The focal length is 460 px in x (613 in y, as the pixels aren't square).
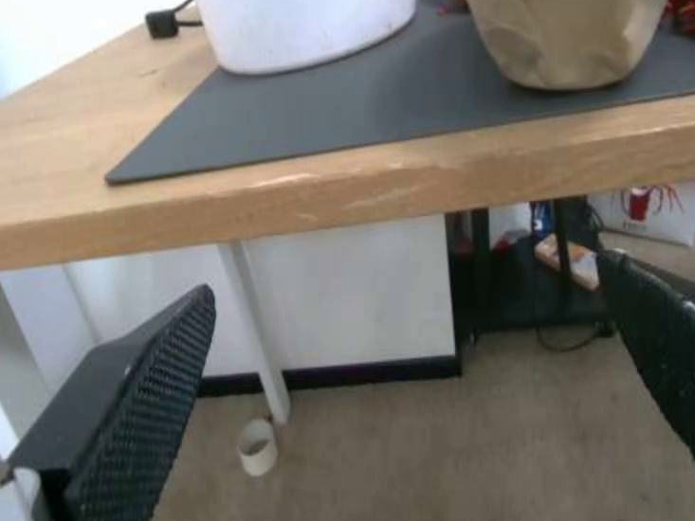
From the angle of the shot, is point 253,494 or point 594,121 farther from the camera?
point 253,494

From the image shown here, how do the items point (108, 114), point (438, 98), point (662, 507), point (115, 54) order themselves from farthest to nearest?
point (662, 507), point (115, 54), point (108, 114), point (438, 98)

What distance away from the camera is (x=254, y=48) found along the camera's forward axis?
0.352m

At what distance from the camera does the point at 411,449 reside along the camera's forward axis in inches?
40.57

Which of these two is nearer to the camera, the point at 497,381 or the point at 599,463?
the point at 599,463

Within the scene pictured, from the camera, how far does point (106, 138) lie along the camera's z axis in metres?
0.336

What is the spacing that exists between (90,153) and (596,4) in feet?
1.021

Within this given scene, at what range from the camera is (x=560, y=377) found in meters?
1.075

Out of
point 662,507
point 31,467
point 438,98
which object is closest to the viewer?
point 31,467

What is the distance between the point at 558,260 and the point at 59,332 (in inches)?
49.17

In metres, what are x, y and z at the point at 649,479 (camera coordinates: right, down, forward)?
(0.592, 0.322, 0.880)

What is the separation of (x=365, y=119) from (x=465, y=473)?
33.39 inches

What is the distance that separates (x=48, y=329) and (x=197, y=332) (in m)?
1.158

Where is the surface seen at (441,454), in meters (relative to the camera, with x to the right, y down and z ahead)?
(0.207, 0.318, 1.009)

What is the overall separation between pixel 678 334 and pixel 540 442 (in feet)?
3.290

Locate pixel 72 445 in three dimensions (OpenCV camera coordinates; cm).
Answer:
(-4.5, 2.3, 7.7)

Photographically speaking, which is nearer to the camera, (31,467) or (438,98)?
(31,467)

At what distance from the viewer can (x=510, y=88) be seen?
0.246 meters

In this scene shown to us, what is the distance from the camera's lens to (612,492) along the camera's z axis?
88.1 cm

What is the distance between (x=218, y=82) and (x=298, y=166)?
0.183 meters

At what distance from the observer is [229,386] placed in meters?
1.255

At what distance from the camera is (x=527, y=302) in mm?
1163

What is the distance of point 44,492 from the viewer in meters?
0.073
